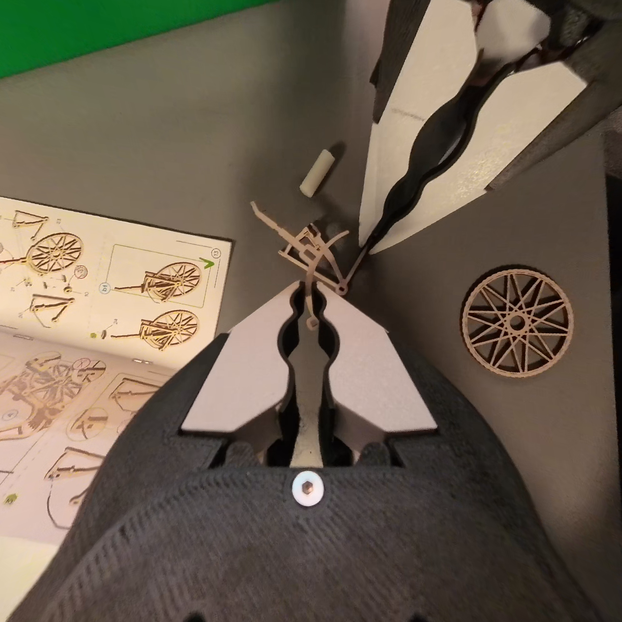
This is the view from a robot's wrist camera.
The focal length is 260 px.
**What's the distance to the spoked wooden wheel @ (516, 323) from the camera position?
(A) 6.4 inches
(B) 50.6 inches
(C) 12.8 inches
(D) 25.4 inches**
(A)

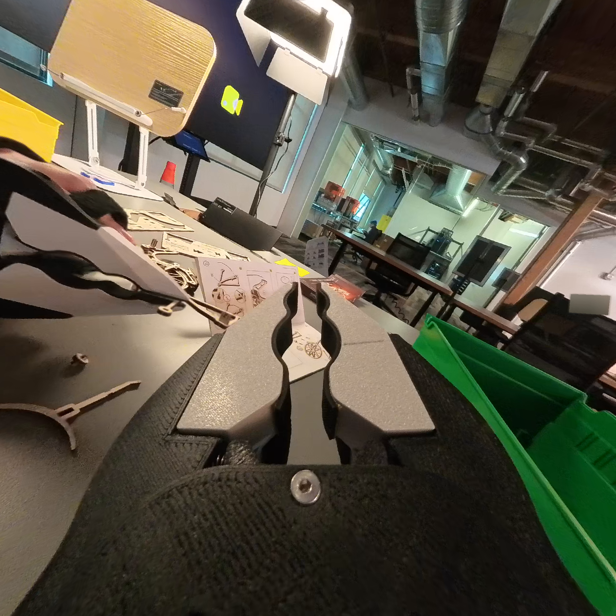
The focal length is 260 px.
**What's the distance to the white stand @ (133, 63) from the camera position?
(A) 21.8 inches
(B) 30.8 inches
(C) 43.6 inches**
(A)

